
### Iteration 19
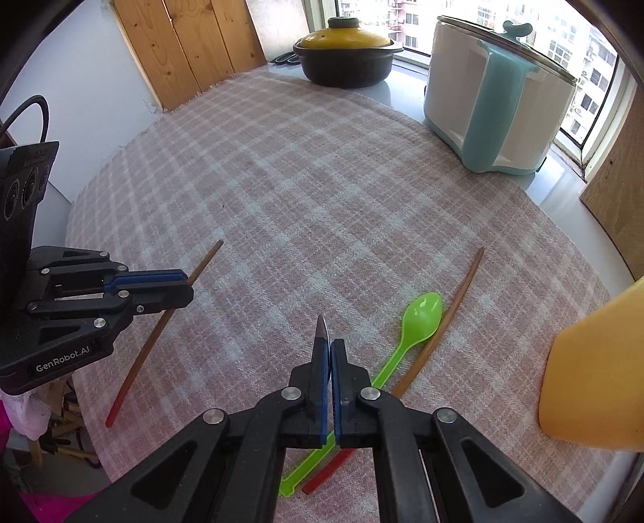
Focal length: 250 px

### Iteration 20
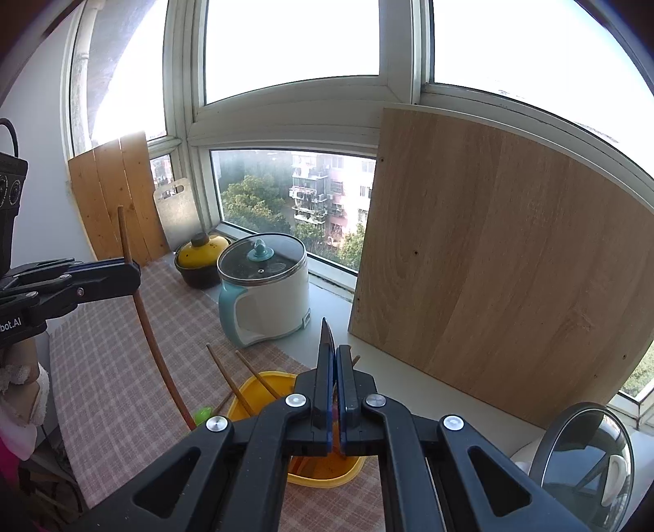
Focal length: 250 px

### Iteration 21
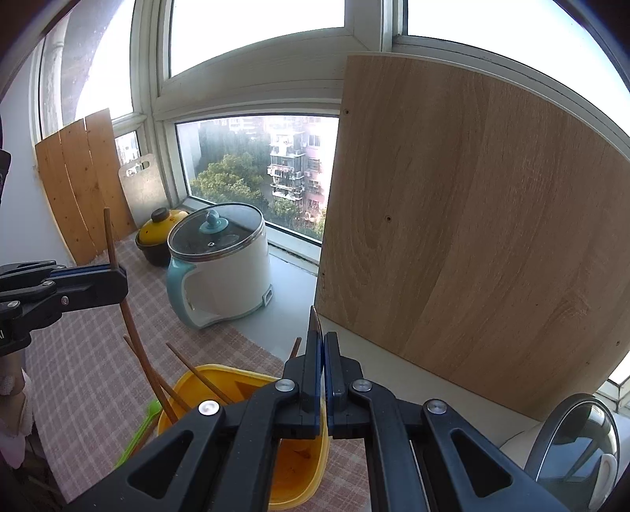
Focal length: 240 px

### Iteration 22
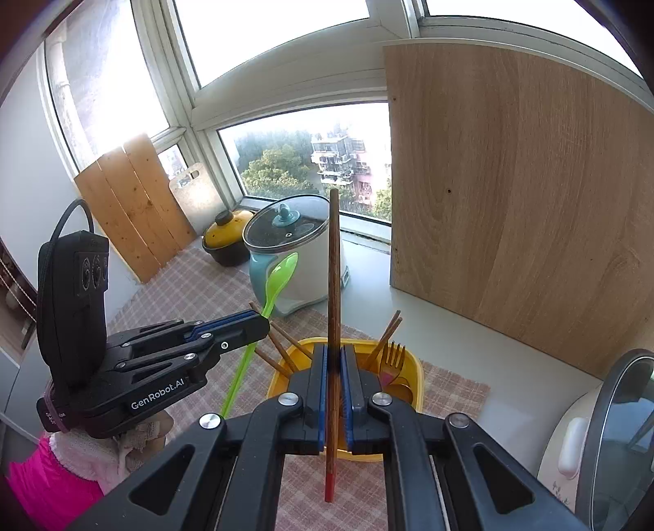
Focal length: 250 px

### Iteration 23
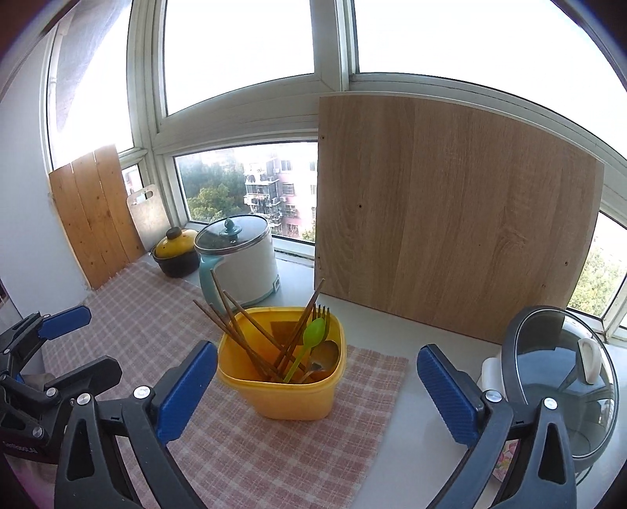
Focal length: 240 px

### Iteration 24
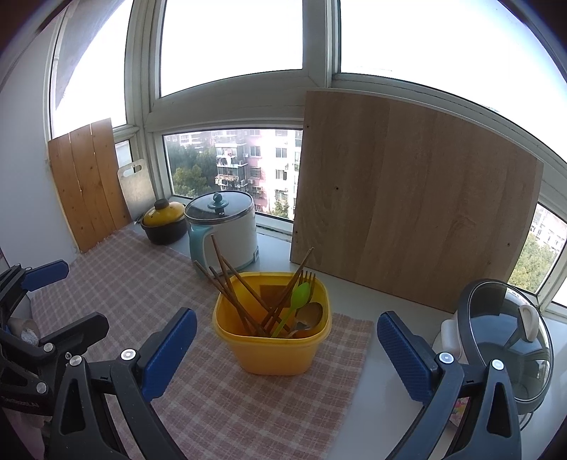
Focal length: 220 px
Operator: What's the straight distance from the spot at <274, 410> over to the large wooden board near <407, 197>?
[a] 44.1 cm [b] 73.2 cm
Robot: a
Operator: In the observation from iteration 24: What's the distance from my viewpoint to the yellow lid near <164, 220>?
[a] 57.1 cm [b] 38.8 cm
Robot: a
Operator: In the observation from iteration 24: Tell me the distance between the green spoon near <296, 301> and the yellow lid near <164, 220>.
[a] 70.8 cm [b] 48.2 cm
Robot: b
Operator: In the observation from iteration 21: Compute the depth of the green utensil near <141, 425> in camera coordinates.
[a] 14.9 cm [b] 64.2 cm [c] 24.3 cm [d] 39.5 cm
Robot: c
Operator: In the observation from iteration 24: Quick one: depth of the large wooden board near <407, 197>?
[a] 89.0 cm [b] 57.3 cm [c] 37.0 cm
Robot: c
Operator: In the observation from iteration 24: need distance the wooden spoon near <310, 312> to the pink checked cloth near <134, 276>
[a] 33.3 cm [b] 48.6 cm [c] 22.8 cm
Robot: b
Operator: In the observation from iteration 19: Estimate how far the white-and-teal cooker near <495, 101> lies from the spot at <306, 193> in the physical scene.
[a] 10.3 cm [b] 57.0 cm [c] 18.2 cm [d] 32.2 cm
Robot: c
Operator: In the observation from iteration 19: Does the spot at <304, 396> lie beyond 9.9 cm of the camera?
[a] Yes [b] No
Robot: b
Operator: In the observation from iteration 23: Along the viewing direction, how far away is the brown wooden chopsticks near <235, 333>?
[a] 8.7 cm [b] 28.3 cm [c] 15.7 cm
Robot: b
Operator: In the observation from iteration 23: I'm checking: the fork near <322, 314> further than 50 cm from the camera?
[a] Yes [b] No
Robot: b
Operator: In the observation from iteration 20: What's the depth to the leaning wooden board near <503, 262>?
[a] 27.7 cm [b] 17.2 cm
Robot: a
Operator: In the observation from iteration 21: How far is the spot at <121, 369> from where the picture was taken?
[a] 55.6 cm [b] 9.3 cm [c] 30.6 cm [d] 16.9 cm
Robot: c
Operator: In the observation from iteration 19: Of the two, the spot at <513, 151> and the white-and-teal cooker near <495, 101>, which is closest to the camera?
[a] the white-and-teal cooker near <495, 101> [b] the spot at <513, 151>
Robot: a
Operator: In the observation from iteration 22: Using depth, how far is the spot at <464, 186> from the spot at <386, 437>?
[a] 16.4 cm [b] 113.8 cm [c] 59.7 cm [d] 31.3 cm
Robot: d
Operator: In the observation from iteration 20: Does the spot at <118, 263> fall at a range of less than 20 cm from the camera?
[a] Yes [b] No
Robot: a
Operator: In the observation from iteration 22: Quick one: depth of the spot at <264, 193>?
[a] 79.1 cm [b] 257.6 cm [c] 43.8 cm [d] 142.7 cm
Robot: a
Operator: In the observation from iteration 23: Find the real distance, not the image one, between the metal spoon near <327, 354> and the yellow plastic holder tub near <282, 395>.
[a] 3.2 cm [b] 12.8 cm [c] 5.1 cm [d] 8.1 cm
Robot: d
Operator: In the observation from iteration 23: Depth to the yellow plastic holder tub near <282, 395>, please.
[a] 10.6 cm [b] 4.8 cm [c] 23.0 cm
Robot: c
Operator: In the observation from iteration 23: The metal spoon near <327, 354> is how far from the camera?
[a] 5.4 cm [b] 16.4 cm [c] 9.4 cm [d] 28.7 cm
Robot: d
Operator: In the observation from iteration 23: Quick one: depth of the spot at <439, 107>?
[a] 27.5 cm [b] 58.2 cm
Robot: a
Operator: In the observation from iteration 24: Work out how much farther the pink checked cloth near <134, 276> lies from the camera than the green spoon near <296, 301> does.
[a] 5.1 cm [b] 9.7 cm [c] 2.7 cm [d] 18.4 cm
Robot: d
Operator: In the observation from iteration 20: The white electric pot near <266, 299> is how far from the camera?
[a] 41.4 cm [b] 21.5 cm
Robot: a
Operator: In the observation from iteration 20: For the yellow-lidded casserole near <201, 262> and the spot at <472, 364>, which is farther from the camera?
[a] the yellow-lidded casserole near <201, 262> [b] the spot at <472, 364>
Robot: a
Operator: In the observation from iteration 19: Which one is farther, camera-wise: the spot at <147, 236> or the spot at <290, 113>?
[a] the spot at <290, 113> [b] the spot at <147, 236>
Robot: a
